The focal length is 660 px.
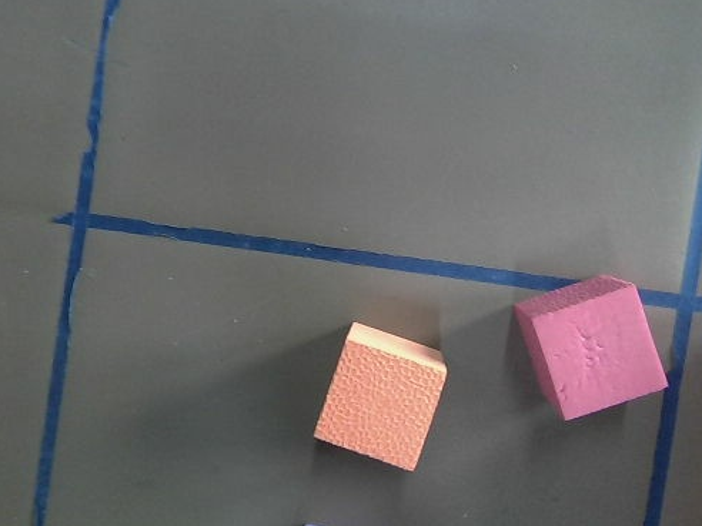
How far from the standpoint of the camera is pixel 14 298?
45.1 centimetres

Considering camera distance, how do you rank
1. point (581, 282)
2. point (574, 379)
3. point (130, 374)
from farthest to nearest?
point (130, 374)
point (581, 282)
point (574, 379)

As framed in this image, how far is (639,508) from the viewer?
0.43 meters

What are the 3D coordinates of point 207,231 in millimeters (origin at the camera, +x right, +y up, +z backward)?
(-95, 21, -439)

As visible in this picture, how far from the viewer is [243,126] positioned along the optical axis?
433 mm

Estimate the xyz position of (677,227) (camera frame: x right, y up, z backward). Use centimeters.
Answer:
(20.8, 2.3, -41.7)

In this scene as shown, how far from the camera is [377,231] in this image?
0.43 meters

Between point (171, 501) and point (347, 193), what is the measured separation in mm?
237

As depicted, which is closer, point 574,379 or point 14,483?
point 574,379

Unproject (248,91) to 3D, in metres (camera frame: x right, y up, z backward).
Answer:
(-0.067, 0.113, -0.432)

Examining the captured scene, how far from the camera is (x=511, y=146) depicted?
1.383 feet

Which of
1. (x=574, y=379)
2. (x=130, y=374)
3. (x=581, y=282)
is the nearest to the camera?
(x=574, y=379)

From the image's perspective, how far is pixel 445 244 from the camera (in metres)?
0.43

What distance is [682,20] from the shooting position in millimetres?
409

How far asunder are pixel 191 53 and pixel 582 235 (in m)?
0.28

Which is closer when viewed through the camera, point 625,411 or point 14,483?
point 625,411

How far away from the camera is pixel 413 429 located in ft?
1.23

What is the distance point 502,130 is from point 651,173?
98mm

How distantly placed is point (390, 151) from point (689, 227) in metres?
0.20

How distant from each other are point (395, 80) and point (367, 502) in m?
0.28

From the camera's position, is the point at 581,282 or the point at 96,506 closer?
the point at 581,282

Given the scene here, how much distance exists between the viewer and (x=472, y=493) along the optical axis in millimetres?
437

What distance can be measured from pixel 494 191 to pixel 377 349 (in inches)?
5.21
